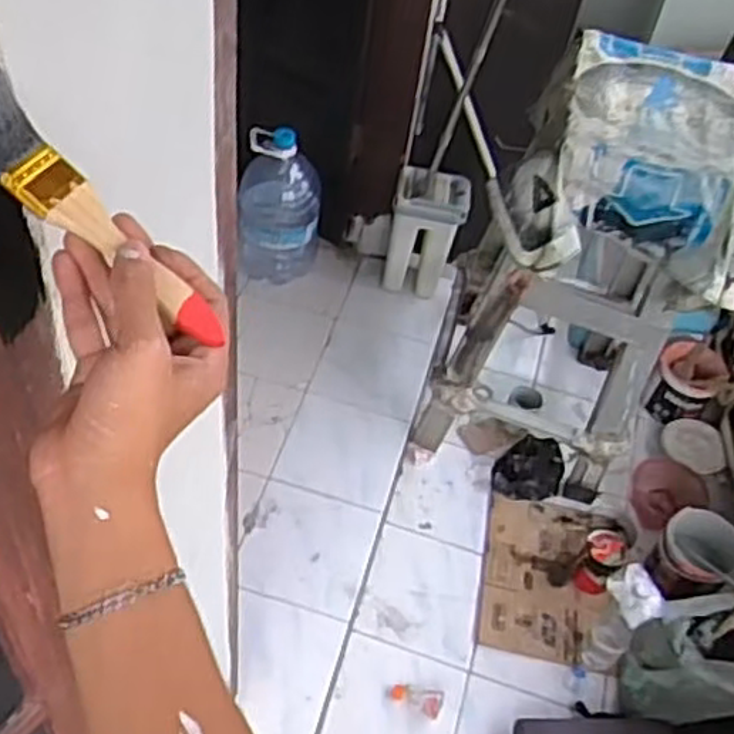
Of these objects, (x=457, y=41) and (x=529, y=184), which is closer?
(x=529, y=184)

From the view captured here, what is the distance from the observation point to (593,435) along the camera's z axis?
7.232ft

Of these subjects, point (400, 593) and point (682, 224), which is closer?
point (682, 224)

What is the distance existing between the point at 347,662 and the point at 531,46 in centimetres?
146.0

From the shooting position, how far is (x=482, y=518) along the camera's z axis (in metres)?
2.226

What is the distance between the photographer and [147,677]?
373 mm

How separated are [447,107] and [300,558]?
1.197 meters

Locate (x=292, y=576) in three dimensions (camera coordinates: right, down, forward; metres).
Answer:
(-0.170, 0.477, 2.069)

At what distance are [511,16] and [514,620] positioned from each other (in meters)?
1.374

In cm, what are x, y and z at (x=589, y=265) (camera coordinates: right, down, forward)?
(66.8, -30.6, 274.4)

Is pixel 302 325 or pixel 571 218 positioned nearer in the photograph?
pixel 571 218

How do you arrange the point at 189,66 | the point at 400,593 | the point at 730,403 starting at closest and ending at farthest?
the point at 189,66 → the point at 400,593 → the point at 730,403

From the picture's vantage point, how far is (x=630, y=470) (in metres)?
2.301

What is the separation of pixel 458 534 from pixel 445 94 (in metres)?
1.112

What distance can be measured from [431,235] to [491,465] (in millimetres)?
672

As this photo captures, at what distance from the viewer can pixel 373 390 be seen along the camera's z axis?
2477 mm

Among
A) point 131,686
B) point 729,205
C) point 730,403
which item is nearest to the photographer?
point 131,686

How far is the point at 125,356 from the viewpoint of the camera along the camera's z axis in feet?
1.307

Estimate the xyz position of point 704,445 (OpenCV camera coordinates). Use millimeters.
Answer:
(877, 205, 2396)

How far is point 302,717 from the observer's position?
6.104 feet

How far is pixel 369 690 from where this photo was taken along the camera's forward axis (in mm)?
1923

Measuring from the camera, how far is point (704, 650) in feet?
6.044

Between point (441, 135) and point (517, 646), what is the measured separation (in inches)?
50.97
